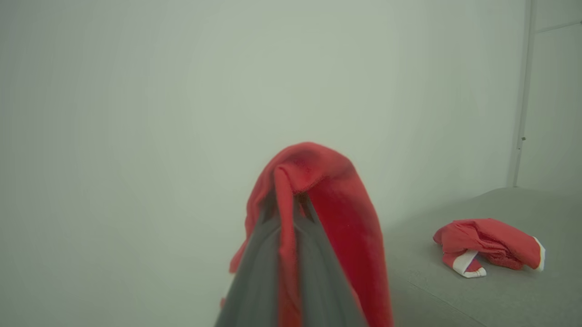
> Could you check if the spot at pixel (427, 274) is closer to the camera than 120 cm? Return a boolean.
true
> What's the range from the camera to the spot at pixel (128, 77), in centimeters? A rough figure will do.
41
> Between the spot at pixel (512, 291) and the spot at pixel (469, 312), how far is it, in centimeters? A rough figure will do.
10
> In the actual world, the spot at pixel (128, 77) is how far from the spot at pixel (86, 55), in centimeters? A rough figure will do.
7
